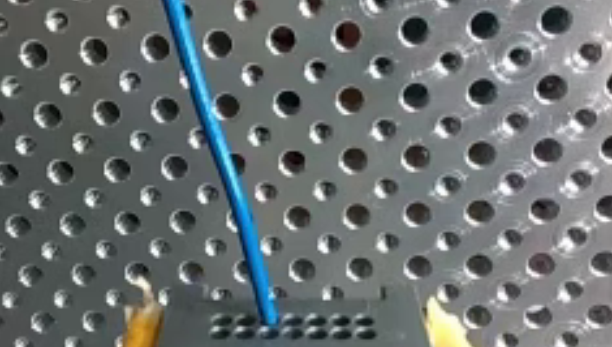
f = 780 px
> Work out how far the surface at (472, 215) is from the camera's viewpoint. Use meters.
0.264 m
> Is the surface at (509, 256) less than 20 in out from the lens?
yes
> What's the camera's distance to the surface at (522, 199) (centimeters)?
25.7 cm
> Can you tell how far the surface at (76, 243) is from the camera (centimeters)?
27.8 cm
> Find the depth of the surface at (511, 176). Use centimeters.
25.8 cm
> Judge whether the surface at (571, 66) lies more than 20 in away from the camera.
no
